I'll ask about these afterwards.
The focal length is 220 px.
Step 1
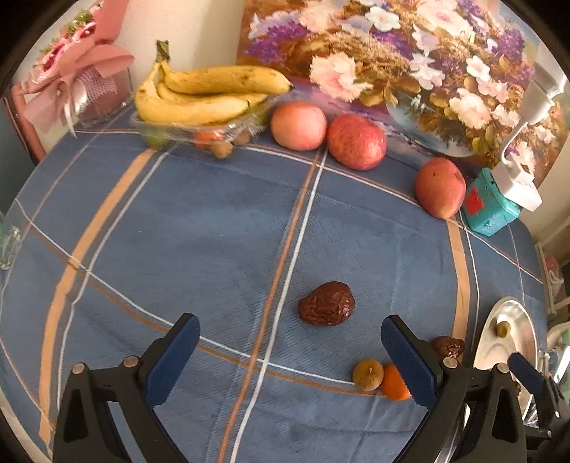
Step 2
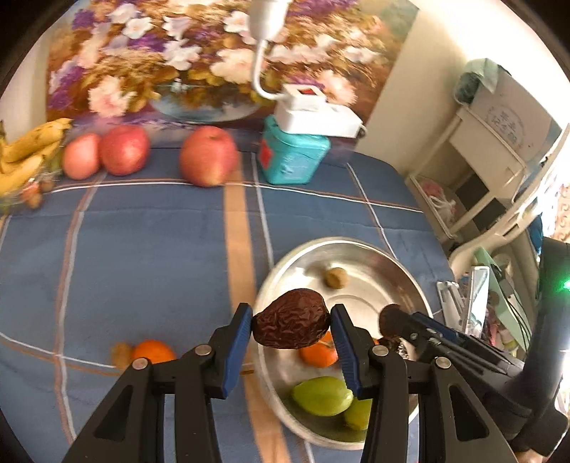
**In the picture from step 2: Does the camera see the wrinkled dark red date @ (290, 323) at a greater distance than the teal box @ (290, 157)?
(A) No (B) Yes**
A

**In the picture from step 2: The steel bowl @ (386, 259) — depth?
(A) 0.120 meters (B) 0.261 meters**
B

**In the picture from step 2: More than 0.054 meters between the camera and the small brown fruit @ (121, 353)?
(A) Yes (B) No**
A

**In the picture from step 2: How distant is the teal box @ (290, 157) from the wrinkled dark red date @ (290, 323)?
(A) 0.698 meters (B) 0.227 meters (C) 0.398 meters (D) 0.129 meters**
B

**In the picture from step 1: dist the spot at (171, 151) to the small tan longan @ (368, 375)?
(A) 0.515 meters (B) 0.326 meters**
B

